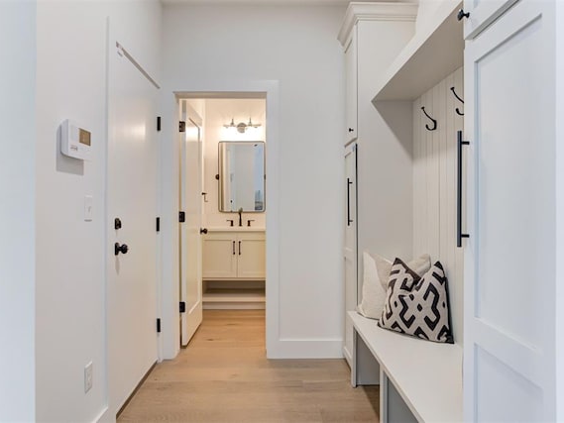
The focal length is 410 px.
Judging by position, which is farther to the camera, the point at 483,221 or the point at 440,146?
the point at 440,146

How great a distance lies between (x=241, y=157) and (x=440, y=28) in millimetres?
3573

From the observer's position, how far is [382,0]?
2861 mm

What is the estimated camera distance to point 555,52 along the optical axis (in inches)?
29.3

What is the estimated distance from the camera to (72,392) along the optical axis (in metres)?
1.67

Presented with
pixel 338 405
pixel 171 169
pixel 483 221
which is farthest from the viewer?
pixel 171 169

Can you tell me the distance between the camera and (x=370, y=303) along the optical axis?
2.35 meters

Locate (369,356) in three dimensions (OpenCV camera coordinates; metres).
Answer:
(0.54, 0.89, 2.52)

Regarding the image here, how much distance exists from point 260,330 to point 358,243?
1592 mm

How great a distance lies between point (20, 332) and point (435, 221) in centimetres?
204

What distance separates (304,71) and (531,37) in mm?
2331

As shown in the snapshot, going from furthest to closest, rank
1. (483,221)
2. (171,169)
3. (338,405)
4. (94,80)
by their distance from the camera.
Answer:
1. (171,169)
2. (338,405)
3. (94,80)
4. (483,221)

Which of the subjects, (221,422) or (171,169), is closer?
(221,422)

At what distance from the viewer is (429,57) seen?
1.80m

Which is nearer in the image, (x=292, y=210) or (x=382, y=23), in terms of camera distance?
(x=382, y=23)

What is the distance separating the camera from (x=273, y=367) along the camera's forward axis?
111 inches

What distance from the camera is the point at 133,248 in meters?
2.41

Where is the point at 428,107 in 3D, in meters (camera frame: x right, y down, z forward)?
(0.83, -0.59, 2.31)

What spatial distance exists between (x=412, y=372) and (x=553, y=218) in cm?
113

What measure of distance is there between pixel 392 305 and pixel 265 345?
4.84 ft

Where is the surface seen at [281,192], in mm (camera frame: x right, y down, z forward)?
(-8, -140, 3024)

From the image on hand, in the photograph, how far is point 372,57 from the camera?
2.55m

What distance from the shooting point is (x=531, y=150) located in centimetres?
84
